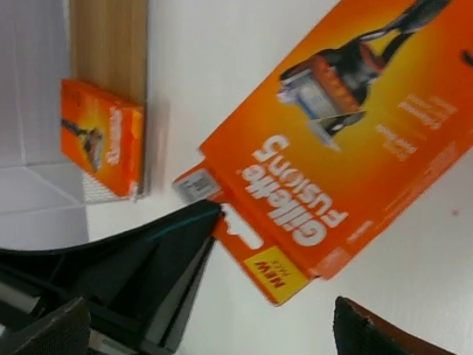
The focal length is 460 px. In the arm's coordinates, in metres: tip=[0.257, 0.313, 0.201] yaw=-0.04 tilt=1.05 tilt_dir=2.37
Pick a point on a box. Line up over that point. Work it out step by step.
Box: at (425, 55)
Spot straight below the gripper: (471, 233)
Offset right in the image ≈ -0.003 m
Offset up in the image ≈ 0.090 m
Image right, in the arm's axes = (cos(yaw), sin(yaw)) = (cos(-0.04), sin(-0.04)) = (0.999, -0.040)
Image up, in the arm's axes = (-sin(yaw), cos(yaw)) = (0.040, 0.999)
Move = offset right * image right + offset up * image up = -0.003 * (0.999, -0.040) + 0.090 * (0.040, 0.999) = (0.001, 0.090) m
Goal = tip + move = (0.257, 0.313) + (0.001, 0.090) = (0.258, 0.403) m
Distance to move = sqrt(0.001^2 + 0.090^2) = 0.090 m
Lined up to begin with (within 0.02 m)? 0.090 >= 0.02, so no
